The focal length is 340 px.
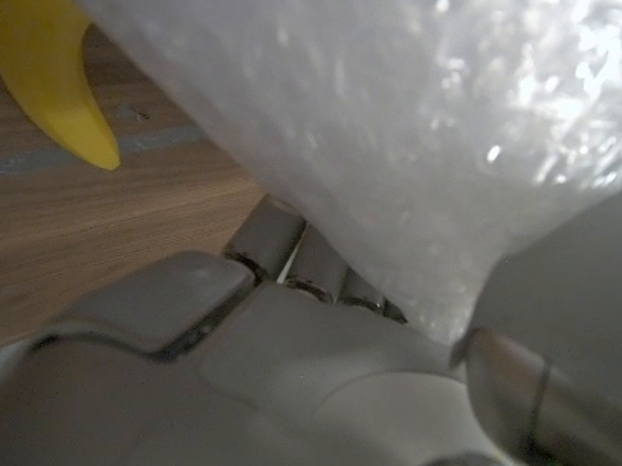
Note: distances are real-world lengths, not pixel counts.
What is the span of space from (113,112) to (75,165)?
2.31 inches

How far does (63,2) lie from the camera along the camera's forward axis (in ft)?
0.695

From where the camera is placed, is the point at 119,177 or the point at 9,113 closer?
the point at 9,113

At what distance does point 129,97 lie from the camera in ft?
0.970

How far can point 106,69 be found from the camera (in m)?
0.273

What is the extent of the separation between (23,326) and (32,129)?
0.275 meters

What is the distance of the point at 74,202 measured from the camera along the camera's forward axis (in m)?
0.355

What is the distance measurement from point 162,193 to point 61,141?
0.403 ft

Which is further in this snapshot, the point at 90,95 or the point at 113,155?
the point at 113,155

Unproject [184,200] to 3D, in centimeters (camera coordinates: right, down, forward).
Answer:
(-13.3, -3.3, 41.4)

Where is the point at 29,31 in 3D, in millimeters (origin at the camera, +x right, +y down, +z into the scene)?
(-145, -100, 217)

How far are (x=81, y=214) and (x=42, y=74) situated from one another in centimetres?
16.4

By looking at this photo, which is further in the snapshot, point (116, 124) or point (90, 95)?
point (116, 124)

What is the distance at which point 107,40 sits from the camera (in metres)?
0.259

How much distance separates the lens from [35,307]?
1.477ft

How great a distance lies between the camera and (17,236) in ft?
1.183

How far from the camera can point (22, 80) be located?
0.772 feet

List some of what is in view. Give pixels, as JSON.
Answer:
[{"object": "wrap", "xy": [469, 95]}]
